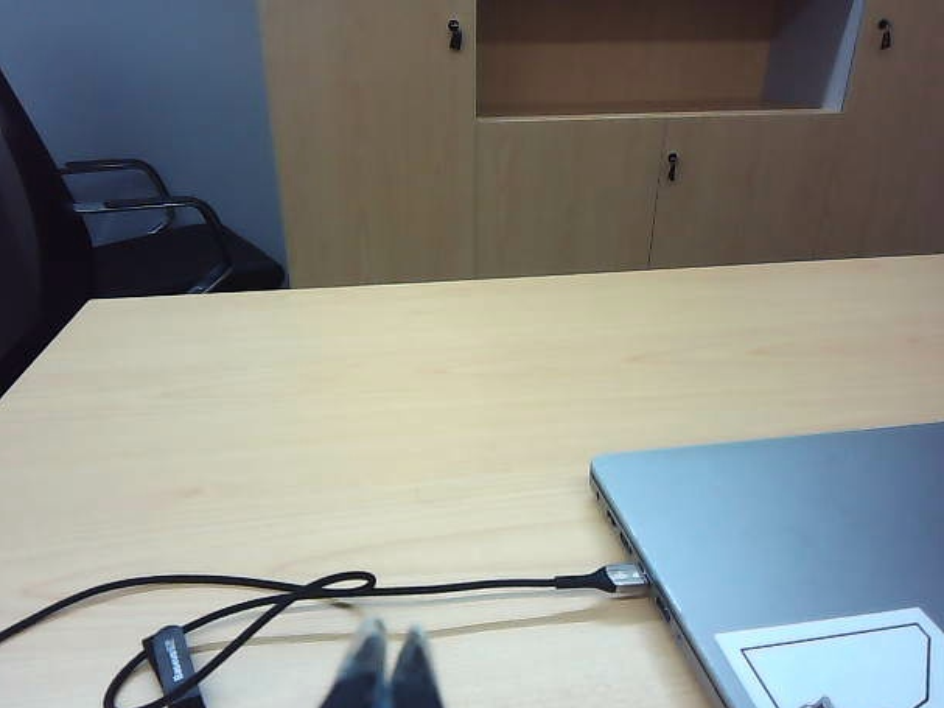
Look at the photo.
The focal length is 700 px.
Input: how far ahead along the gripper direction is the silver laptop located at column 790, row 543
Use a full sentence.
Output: In the gripper's forward direction, the gap from the tips to the silver laptop located at column 790, row 543 measures 19 centimetres.
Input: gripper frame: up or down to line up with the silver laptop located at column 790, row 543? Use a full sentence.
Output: To aim directly at the silver laptop located at column 790, row 543, the end effector must shift, in its own frame, down.
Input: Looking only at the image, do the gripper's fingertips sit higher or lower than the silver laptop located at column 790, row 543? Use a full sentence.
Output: In the image, the gripper's fingertips appear lower than the silver laptop located at column 790, row 543.
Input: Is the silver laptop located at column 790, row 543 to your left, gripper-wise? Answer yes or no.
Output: No
